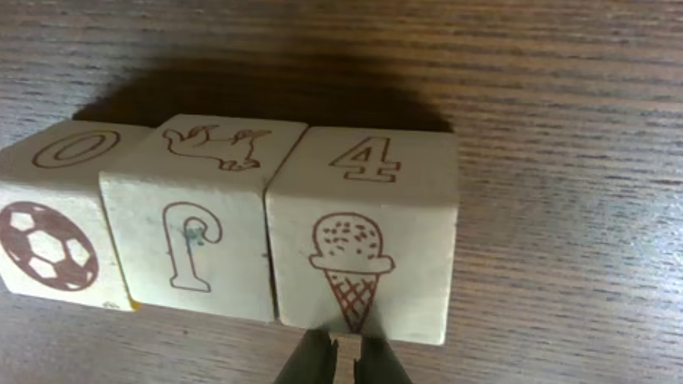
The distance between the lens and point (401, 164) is 3.3 in.
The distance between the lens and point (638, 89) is 3.3 in.
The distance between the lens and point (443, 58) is 3.5 in.
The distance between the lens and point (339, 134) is 3.8 in.
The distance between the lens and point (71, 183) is 3.4 in.
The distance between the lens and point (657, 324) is 4.2 in.
